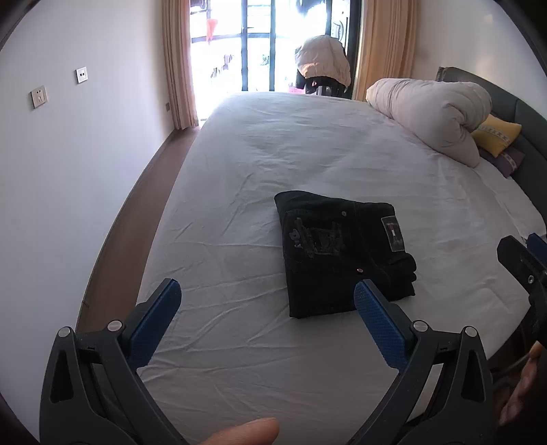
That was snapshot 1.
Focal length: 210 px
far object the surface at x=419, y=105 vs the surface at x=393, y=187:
The surface at x=419, y=105.
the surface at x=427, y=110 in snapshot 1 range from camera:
27.4 inches.
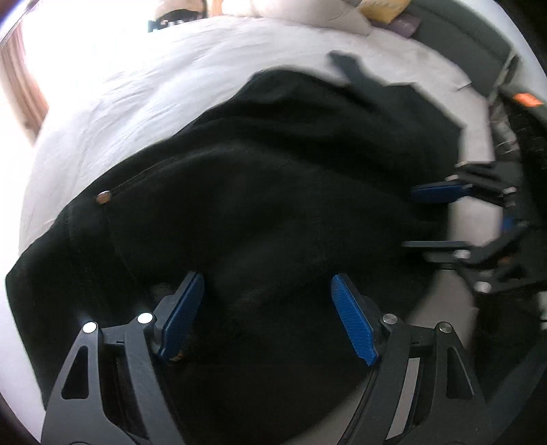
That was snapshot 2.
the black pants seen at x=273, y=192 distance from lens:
5.7 inches.
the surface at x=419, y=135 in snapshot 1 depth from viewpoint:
32.4 inches.
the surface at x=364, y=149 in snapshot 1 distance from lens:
23.7 inches.
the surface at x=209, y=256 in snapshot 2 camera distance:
5.2 inches.
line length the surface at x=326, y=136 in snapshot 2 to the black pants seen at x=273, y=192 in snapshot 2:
3.1 inches.
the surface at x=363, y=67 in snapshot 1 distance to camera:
83.0 inches.
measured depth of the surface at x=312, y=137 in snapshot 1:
24.9 inches.
